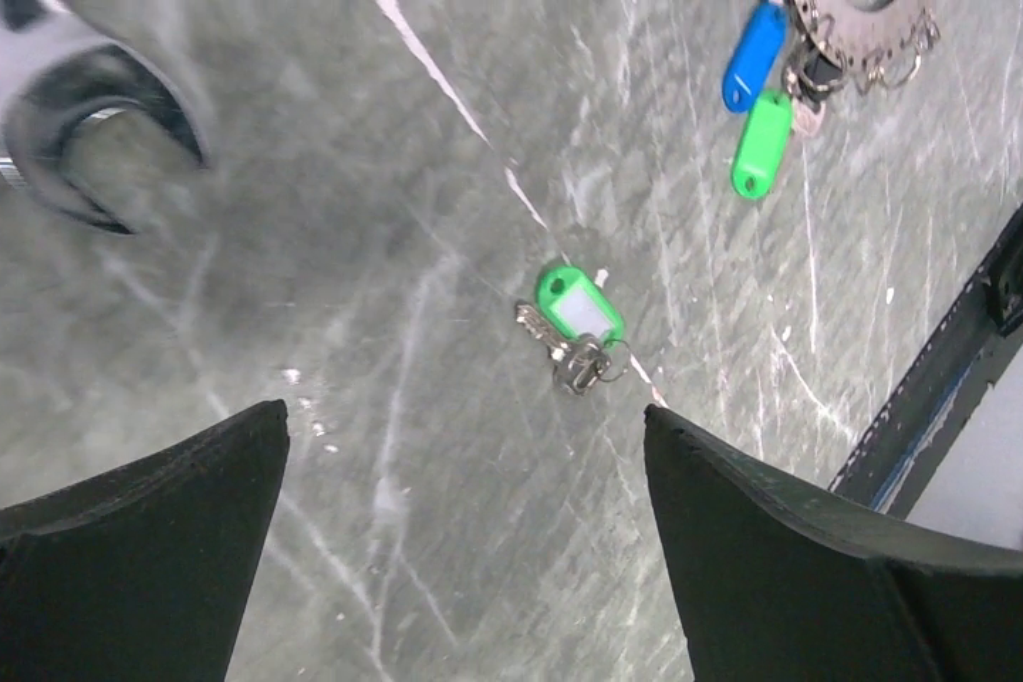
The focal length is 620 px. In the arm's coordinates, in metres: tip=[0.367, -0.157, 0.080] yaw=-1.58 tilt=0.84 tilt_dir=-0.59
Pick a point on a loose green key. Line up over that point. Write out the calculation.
Loose green key: pixel (577, 304)
Going straight down, the gripper lands at: (367, 359)
Gap right in the picture ≈ 0.085 m
Gap up in the picture ≈ 0.013 m
Picture right, in the arm's axes = (cos(yaw), sin(yaw)) = (cos(-1.58), sin(-1.58)) = (-0.009, -1.000)
Picture up, in the arm's axes = (-sin(yaw), cos(yaw)) = (1.000, -0.009)
Move = gap right · picture right + gap up · picture up = 0.085 · (-0.009, -1.000) + 0.013 · (1.000, -0.009) = (0.012, -0.085) m
Goal = tip + move = (0.367, -0.157) + (0.012, -0.085) = (0.379, -0.242) m
Length of the move = √(0.012² + (-0.085)²) = 0.086 m
Lined up to begin with (within 0.02 m)? 0.086 ≥ 0.02, so no
